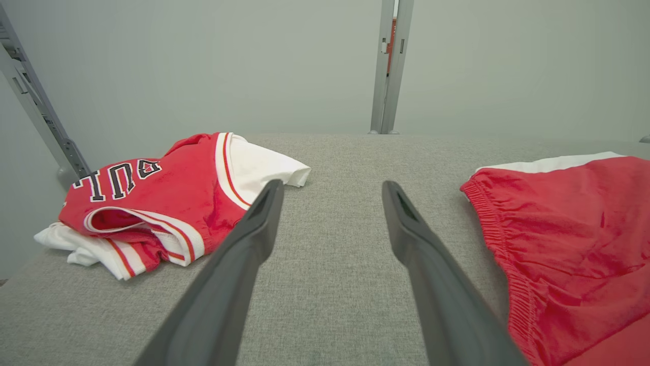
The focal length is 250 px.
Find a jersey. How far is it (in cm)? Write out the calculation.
Location: (162, 203)
Opposite edges: (53, 248), (300, 162)
Apparent span = √((300 − 53)² + (248 − 162)²) = 262 px
Physical span ≈ 26.2 cm
Depth = focal length × physical span ÷ apparent span = 250 × 26.2 ÷ 262 = 25.0 cm
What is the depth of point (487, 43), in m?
0.649
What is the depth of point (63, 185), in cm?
58.3
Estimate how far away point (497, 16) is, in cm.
61.4
